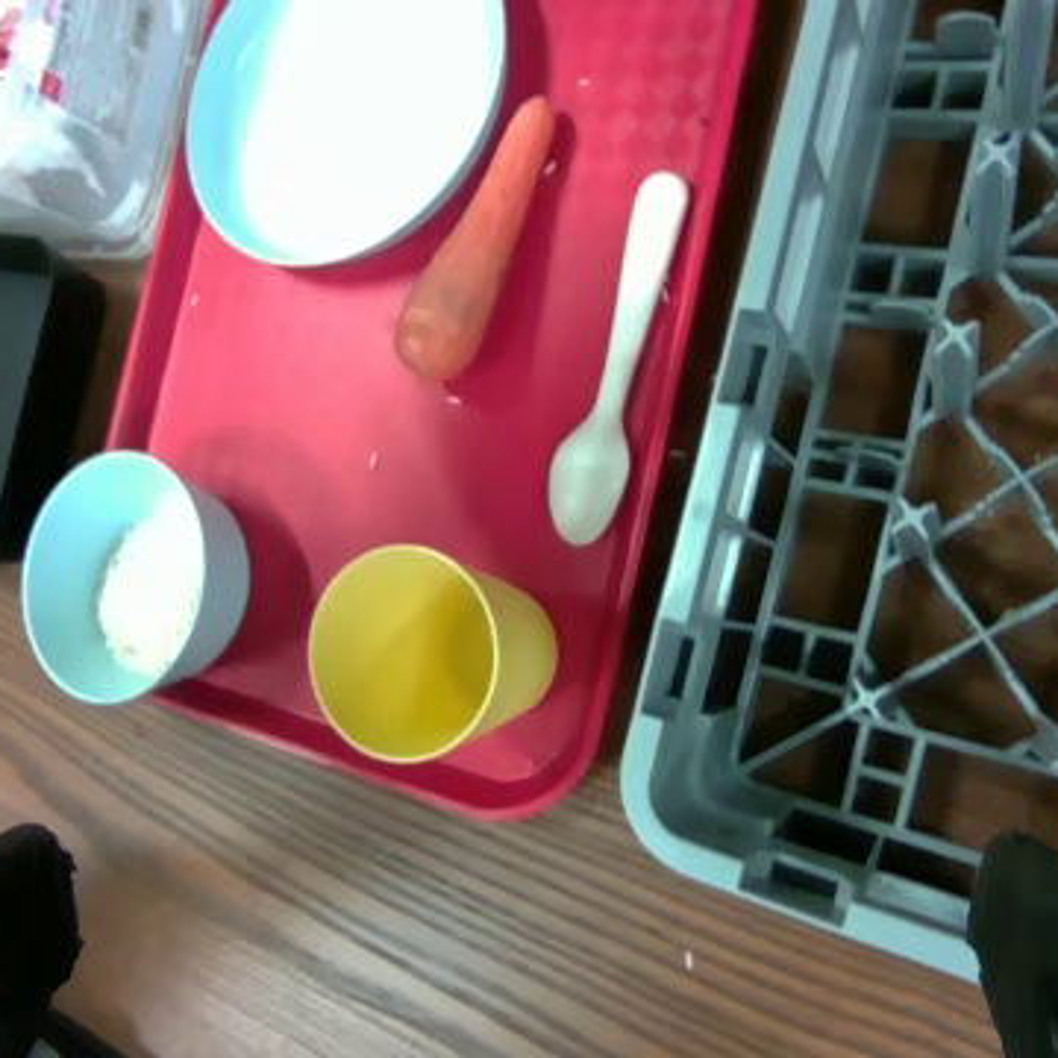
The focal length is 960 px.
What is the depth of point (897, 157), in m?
0.36
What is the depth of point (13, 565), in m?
0.55
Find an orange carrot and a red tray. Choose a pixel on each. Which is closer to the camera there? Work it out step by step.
Orange carrot: at (459, 283), depth ≈ 40.4 cm
Red tray: at (357, 456), depth ≈ 45.2 cm
Comparison: 40.4 < 45.2
Closer to the camera: orange carrot
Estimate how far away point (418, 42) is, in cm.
46.2
